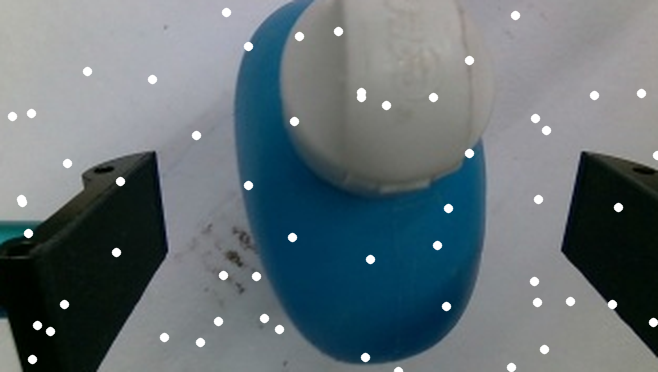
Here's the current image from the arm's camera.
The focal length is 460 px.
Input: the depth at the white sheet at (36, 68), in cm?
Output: 25.1 cm
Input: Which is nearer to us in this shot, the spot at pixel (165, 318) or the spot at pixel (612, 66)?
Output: the spot at pixel (165, 318)
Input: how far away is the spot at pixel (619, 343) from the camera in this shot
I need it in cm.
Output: 25.2 cm
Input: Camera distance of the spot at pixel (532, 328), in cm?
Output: 25.0 cm
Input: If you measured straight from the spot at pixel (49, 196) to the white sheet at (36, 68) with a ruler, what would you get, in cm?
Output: 7.5 cm
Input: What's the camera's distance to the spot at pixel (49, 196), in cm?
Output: 23.9 cm
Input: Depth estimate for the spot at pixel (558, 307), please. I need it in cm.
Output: 25.3 cm
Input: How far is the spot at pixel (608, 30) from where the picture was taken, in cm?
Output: 28.6 cm
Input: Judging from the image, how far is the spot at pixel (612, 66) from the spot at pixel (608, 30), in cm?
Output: 2.5 cm
